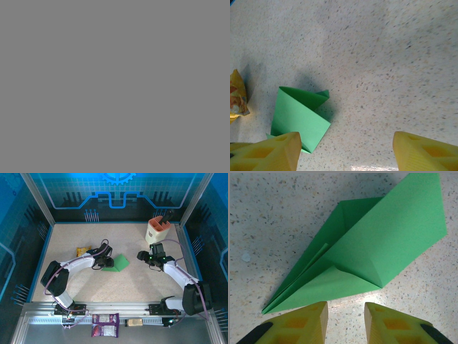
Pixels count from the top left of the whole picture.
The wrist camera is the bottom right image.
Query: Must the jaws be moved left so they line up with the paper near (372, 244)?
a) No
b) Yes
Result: a)
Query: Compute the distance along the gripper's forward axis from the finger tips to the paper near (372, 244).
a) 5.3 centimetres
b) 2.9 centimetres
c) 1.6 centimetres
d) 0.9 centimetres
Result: a)
